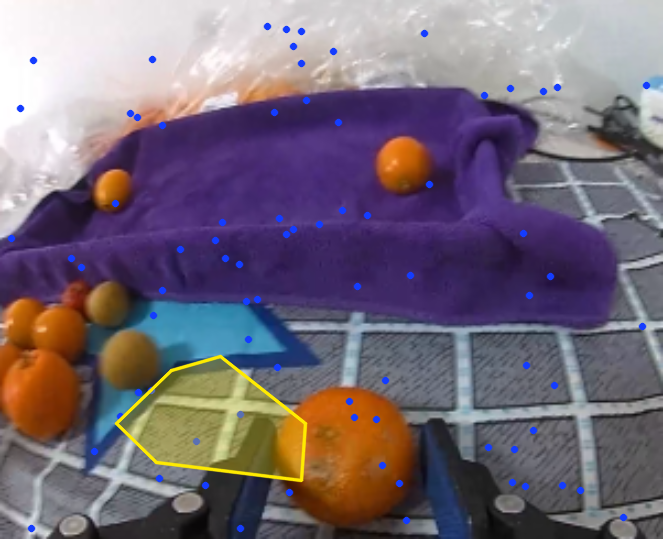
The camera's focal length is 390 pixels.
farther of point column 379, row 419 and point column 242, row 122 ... point column 242, row 122
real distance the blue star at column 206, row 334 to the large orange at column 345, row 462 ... 10.7 cm
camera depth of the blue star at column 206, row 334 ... 17.4 cm
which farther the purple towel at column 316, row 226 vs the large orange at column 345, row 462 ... the purple towel
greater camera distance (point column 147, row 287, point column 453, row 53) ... point column 453, row 53
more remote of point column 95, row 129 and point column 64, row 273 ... point column 95, row 129
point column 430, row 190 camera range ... 21.8 cm
